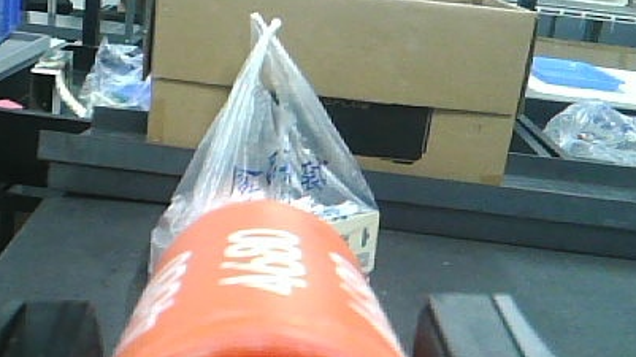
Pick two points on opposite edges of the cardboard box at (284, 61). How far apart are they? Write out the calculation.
Physical span ≈ 45.7 cm
Endpoints: (151, 45), (522, 92)
Span in pixels = √((522 − 151)² + (92 − 45)²) = 374 px
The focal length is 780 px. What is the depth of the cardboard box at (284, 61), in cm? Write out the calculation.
Depth = focal length × physical span / span in pixels = 780 × 45.7 / 374 = 95.3 cm
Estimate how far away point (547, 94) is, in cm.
203.3
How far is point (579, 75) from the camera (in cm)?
227.6
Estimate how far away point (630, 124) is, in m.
1.73
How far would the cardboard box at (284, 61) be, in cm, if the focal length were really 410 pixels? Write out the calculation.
Depth = focal length × physical span / span in pixels = 410 × 45.7 / 374 = 50.1 cm
